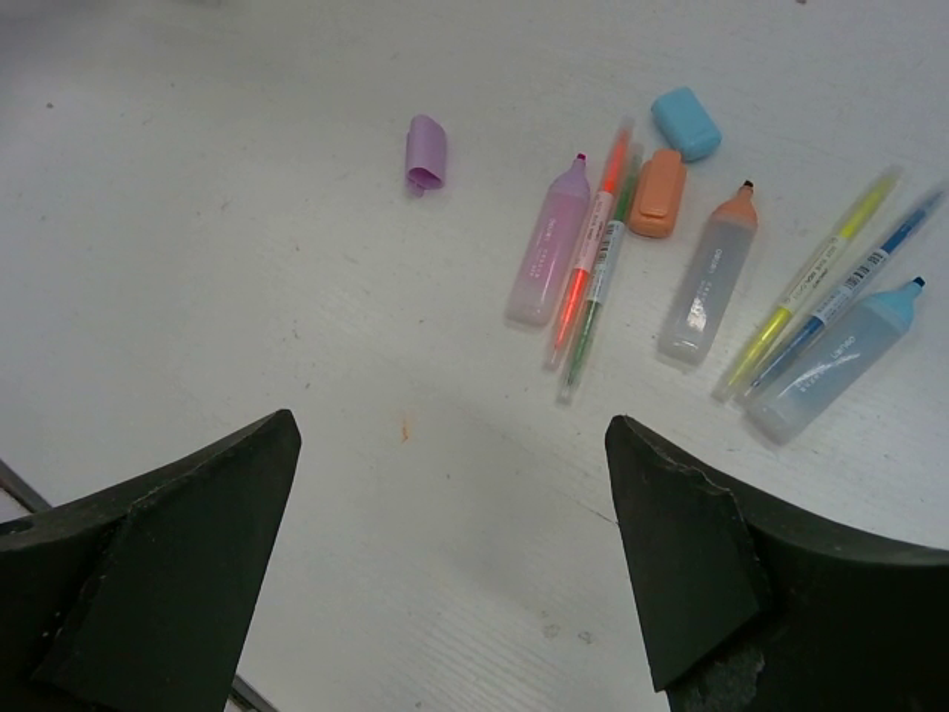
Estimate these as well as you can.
The thin orange pen at (595, 226) sits on which side of the fingers, left or right?
right
Which direction and how far sideways to align the fingertips with the light blue block at (684, 119) (mm)? No need to be exact.
right 118
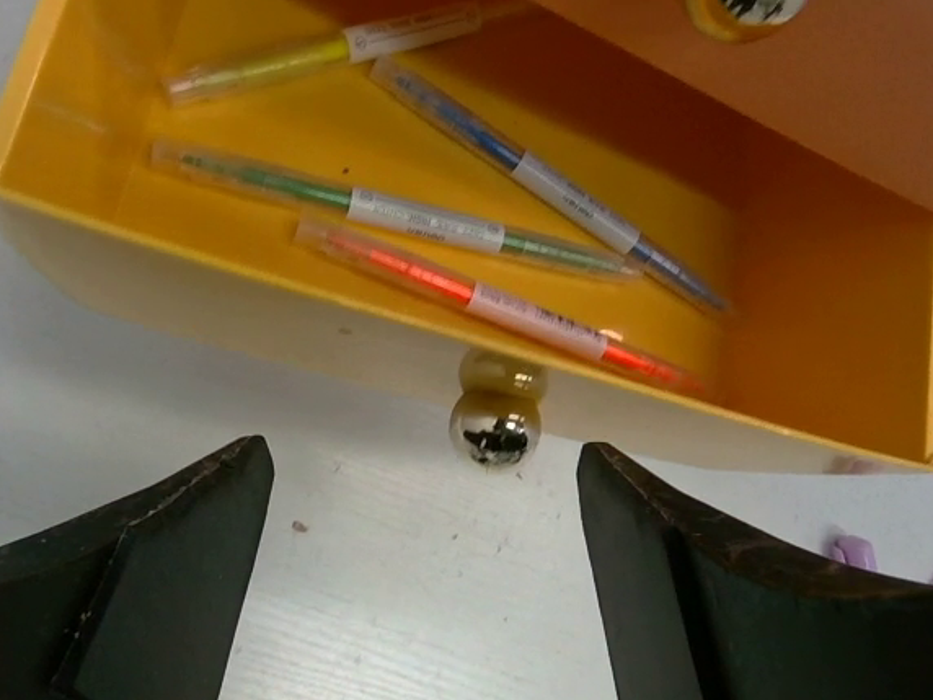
The yellow drawer at (821, 369) sits on which side of the fingers, left or right?
right
Which direction and how far sideways to align the fingertips with the yellow-green pen at (356, 43) (mm)? No need to be exact.
left 22
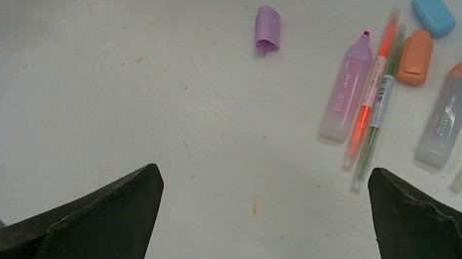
The orange eraser-like block at (413, 65) sits on which side of the fingers, left or right?
right
Which direction and how far sideways to align the fingertips with the thin orange pen at (378, 68) (mm)? No need to be exact.
right 88
